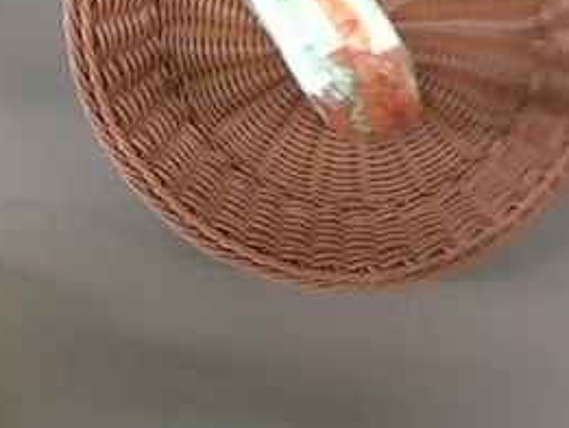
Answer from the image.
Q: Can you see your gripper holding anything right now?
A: No gripper fingers are visible in this view, so I can't tell whether I'm holding anything.
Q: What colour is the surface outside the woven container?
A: The surface is a plain grey.
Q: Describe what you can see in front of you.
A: A round, reddish-brown wicker basket takes up the upper part of the view, resting on a plain surface. A long, pale item with red, orange and green patches, possibly a wrapped sandwich, extends into the basket from the top edge. The lower part of the view is empty.
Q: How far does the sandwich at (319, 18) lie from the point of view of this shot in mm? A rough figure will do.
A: 386 mm
